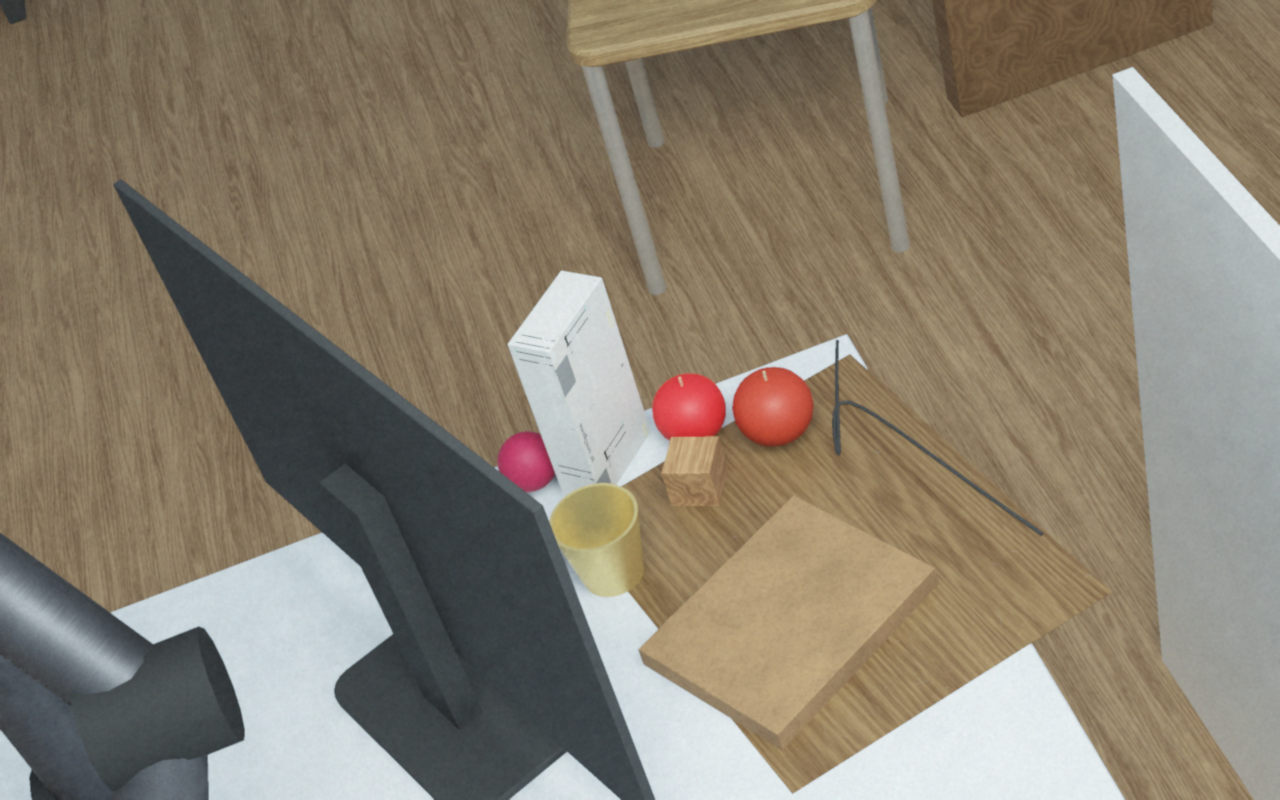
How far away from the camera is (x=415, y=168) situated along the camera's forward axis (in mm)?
3543

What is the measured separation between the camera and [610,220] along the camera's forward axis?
331.2 centimetres

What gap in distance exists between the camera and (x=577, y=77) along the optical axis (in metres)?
3.630

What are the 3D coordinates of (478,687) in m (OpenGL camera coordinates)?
(-0.138, -0.245, -1.733)

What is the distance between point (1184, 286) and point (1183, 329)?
62 mm

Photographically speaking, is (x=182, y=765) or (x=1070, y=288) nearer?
(x=182, y=765)

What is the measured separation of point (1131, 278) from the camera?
6.662 feet

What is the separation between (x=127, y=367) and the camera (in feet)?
10.908

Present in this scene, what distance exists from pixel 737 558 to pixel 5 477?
1.801 m

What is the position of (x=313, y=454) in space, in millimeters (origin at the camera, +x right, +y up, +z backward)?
(-263, -44, -1642)

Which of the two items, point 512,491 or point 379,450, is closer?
point 512,491

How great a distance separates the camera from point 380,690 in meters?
1.756

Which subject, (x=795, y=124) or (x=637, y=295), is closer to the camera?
(x=637, y=295)

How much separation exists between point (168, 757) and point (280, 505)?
1.694 meters

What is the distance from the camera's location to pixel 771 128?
3.391 m

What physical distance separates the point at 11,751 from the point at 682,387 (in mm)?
684

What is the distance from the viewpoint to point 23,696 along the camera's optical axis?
4.715ft
